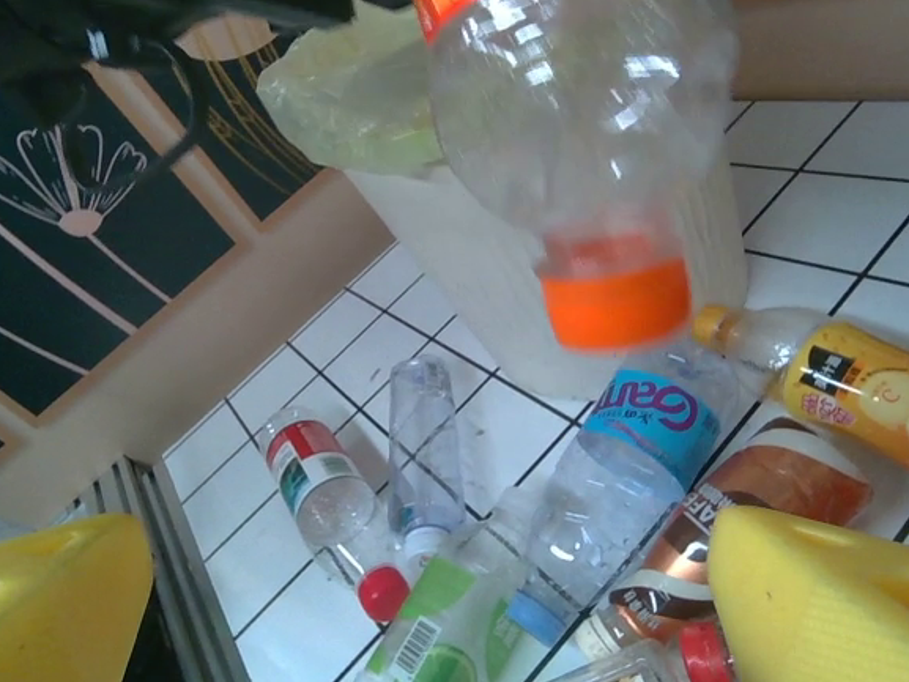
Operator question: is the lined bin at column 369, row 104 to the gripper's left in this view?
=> Yes
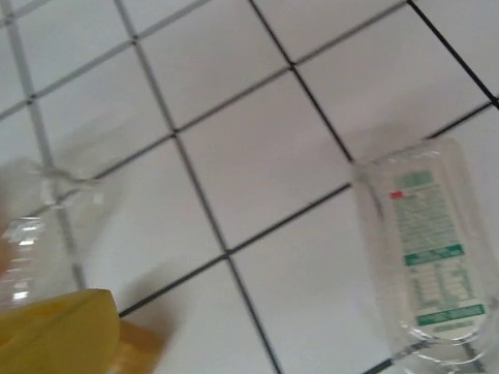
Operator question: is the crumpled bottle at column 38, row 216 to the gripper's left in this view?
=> Yes
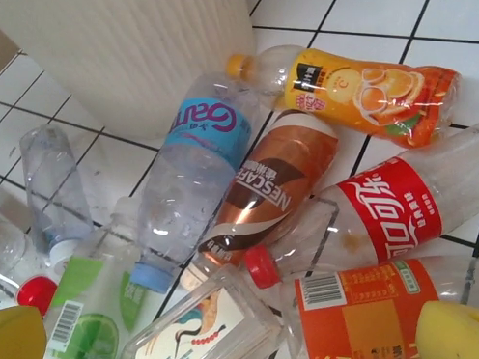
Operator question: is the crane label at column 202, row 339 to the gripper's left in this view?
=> Yes
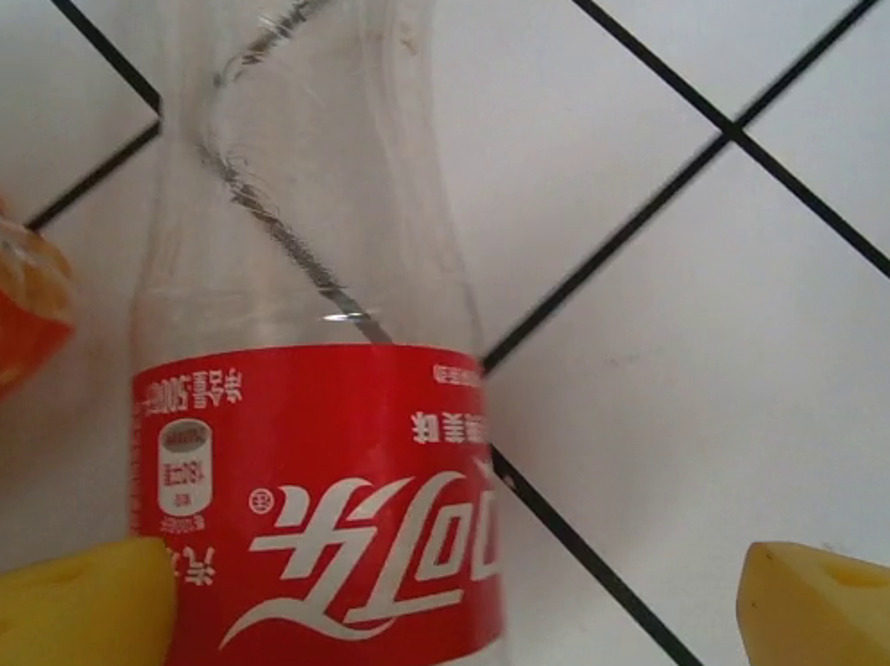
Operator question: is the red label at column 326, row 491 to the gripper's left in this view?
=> Yes
